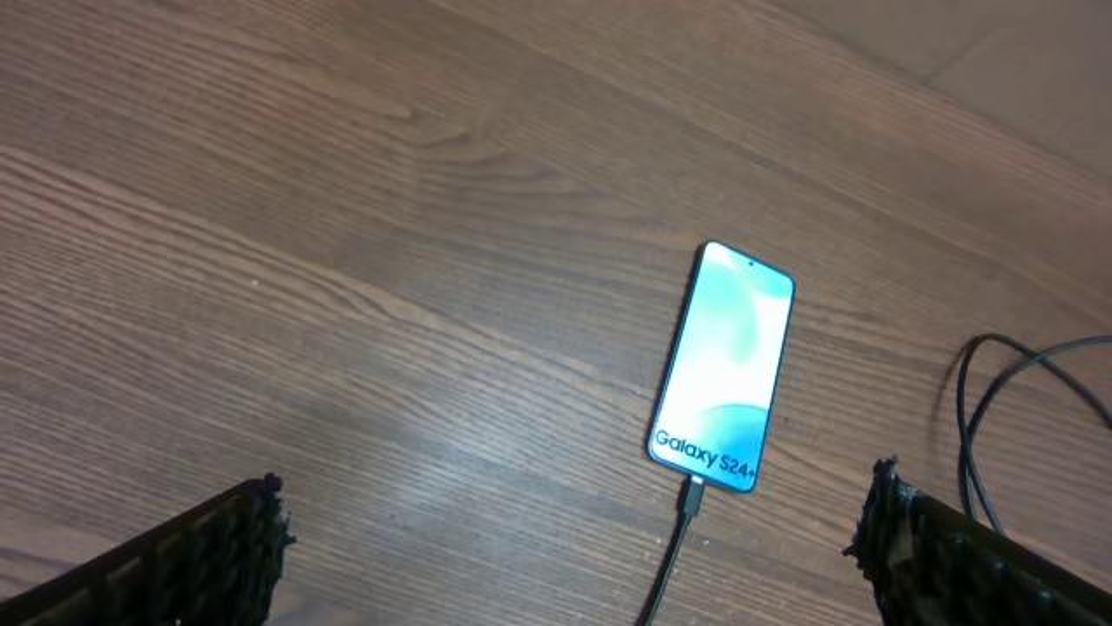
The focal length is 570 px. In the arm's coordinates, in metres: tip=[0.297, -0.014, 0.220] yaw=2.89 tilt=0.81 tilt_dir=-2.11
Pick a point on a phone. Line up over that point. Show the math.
Phone: at (708, 433)
Going straight down, the gripper lands at: (430, 501)
Offset right in the image: about 0.165 m
Offset up in the image: about 0.041 m
Image right, in the arm's axes = (cos(yaw), sin(yaw)) = (cos(2.89), sin(2.89)) = (-0.969, 0.249)
Image up, in the arm's axes = (-sin(yaw), cos(yaw)) = (-0.249, -0.969)
Move = offset right * image right + offset up * image up = 0.165 * (-0.969, 0.249) + 0.041 * (-0.249, -0.969) = (-0.170, 0.001) m
Goal = tip + move = (0.297, -0.014) + (-0.170, 0.001) = (0.127, -0.013) m
Distance to move = sqrt((-0.170)^2 + 0.001^2) = 0.170 m
Lined up to begin with (within 0.02 m)? 0.170 >= 0.02, so no
